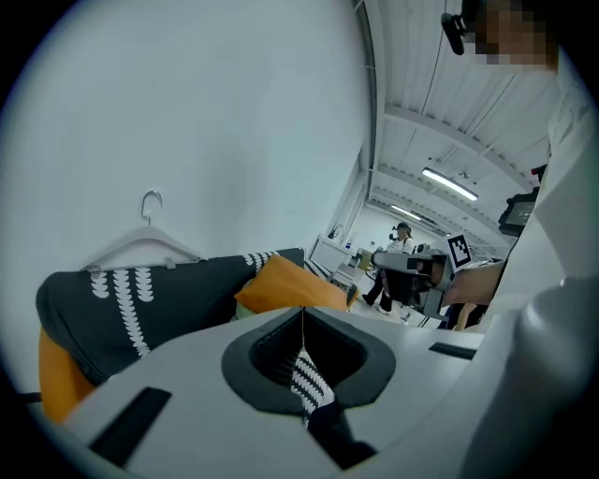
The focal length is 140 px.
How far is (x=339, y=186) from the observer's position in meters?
1.633

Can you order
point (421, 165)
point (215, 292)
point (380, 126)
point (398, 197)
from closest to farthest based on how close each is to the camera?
point (215, 292)
point (380, 126)
point (421, 165)
point (398, 197)

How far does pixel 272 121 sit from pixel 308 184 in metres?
0.546

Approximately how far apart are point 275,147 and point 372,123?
226.4 cm

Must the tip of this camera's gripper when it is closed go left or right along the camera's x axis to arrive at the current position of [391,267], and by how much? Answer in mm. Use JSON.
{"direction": "right", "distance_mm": 139}

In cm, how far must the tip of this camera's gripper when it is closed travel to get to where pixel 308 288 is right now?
56.3

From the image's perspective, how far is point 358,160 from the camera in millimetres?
2806

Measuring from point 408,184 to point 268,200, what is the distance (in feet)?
13.192

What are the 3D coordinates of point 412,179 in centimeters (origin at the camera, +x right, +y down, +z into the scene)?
(272.6, -147.7, 276.0)

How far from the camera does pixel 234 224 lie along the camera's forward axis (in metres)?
0.565

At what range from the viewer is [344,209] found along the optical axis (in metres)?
3.363

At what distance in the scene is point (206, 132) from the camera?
0.985ft

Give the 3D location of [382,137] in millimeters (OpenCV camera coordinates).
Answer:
(1526, -1905, 2082)

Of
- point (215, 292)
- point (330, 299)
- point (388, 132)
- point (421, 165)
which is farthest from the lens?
point (421, 165)

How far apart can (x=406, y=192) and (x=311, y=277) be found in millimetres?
4448

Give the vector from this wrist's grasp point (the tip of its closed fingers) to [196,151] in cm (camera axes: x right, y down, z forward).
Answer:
(-30.5, -30.4, 19.5)

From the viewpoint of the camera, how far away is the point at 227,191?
0.467 meters

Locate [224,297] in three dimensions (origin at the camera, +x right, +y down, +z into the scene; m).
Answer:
(-0.330, 0.249, 0.537)

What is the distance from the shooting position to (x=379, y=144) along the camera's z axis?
208.4 centimetres

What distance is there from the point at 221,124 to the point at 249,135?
0.387 ft

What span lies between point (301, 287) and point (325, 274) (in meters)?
0.654

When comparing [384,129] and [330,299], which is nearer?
[330,299]

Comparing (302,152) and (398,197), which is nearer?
(302,152)

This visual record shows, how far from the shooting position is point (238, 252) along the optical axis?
650mm

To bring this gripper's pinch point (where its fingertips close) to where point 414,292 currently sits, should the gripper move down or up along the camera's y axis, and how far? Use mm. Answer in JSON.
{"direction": "down", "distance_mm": 40}

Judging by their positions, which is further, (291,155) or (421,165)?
(421,165)

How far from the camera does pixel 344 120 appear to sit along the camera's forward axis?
39.25 inches
